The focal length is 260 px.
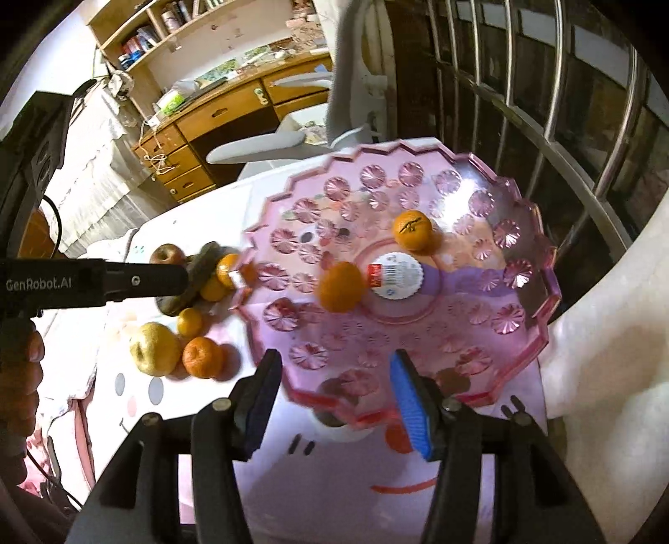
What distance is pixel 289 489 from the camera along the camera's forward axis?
177mm

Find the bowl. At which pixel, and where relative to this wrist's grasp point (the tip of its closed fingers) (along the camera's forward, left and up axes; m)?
(519, 347), offset (0.003, -0.118, -0.002)

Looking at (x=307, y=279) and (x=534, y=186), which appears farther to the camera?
(x=534, y=186)

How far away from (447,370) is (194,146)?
1431 mm

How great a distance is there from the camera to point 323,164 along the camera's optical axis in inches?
10.37

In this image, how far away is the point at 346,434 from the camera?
0.635 ft

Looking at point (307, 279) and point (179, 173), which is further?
point (179, 173)

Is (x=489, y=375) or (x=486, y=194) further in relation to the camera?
(x=486, y=194)

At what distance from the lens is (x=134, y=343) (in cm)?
23.2

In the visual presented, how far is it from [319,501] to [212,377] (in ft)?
0.534

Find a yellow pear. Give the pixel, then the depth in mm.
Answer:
(153, 347), 227 mm

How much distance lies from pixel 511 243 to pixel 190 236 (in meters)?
0.451

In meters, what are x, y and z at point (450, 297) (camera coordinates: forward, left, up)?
(0.222, -0.106, -0.009)

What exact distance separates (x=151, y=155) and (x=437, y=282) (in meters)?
1.510

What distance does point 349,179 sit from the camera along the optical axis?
27.0cm

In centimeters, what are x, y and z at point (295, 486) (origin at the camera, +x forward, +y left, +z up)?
(17.8, 3.6, -17.8)

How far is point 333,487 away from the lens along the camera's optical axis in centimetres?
17.2

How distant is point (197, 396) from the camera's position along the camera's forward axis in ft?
0.797

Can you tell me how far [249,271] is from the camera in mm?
219
